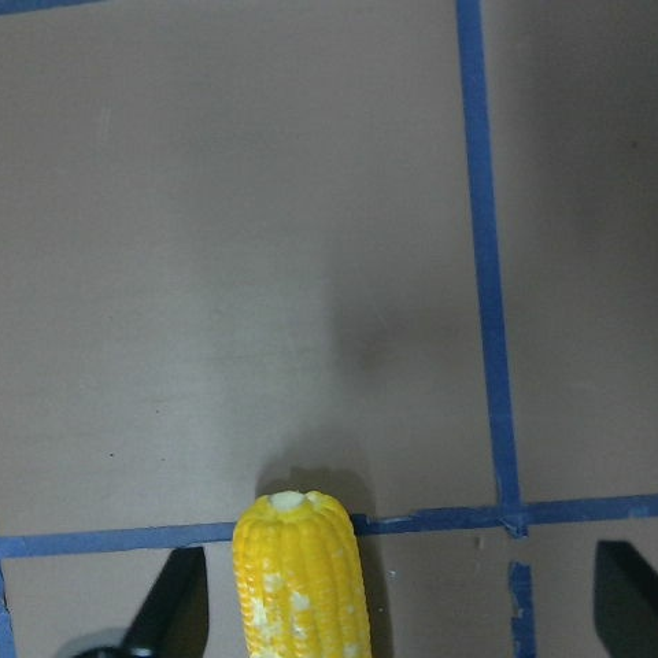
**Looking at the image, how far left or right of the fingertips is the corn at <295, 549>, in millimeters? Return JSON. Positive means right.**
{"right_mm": -32}

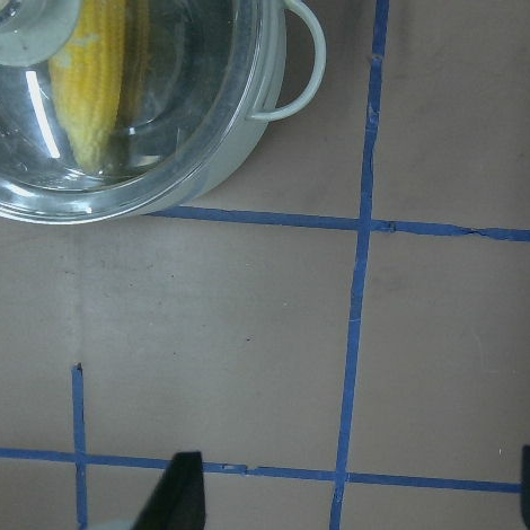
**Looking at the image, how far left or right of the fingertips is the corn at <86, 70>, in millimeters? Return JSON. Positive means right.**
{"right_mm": -161}

